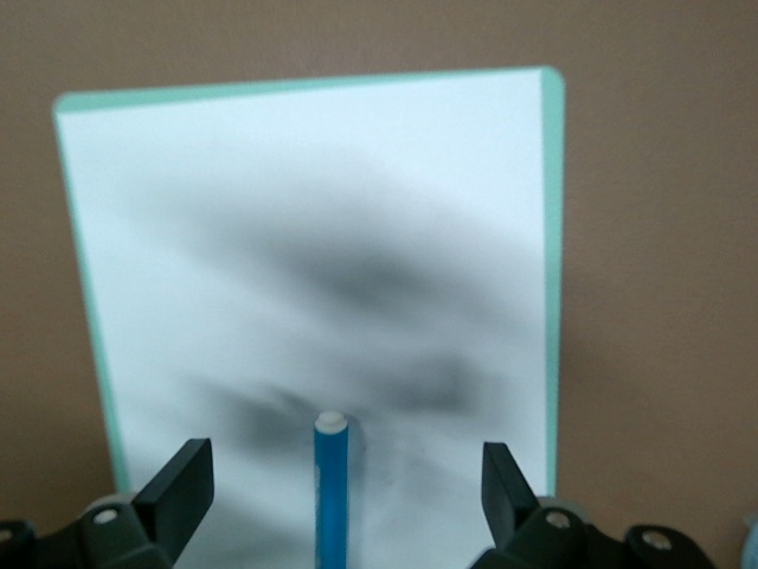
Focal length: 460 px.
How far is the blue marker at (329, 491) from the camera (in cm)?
22.3
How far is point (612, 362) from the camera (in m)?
0.217
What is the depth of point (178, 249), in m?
0.210
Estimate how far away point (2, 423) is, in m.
0.228
